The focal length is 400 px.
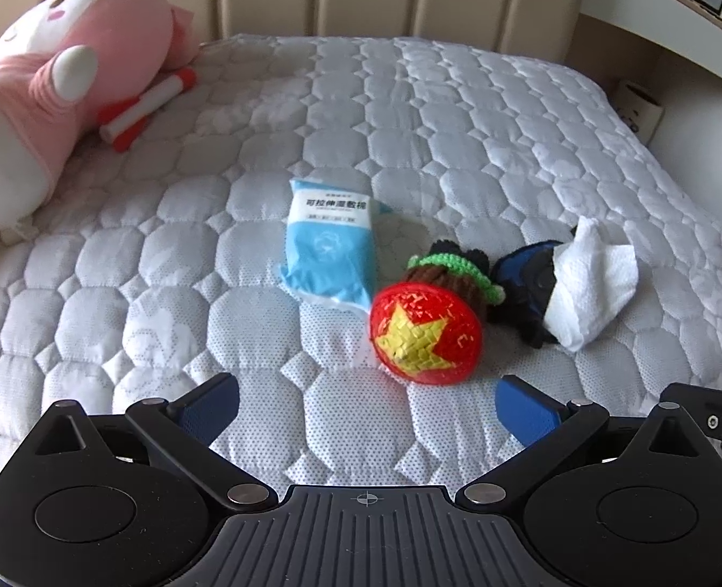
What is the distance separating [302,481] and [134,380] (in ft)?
0.459

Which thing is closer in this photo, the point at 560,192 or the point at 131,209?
the point at 131,209

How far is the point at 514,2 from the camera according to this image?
0.587 meters

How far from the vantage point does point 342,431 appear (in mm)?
251

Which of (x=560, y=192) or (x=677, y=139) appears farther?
(x=677, y=139)

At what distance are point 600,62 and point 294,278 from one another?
5.409ft

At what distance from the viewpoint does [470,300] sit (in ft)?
0.823

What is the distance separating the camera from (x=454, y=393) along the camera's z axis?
0.879 ft

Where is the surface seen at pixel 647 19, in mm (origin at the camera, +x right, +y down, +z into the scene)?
(729, -692, 646)

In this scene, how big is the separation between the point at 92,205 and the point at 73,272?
0.287 feet

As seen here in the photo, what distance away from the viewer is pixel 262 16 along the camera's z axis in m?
0.594

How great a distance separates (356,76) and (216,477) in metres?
0.563

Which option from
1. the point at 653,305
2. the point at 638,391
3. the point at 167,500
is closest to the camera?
the point at 167,500

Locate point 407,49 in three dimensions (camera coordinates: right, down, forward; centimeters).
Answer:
(7.8, -41.5, 59.5)

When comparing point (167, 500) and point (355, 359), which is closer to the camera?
point (167, 500)

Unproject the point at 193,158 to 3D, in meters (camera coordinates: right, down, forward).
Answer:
(-0.181, -0.144, 0.392)

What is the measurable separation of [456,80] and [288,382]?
20.14 inches

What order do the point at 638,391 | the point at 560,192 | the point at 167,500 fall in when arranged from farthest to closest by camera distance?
1. the point at 560,192
2. the point at 638,391
3. the point at 167,500

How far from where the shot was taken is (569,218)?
15.12 inches

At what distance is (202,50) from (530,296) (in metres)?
0.628

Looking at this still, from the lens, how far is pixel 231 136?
0.417 metres

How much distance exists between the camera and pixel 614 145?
1.591 ft

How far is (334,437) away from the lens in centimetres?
24.8
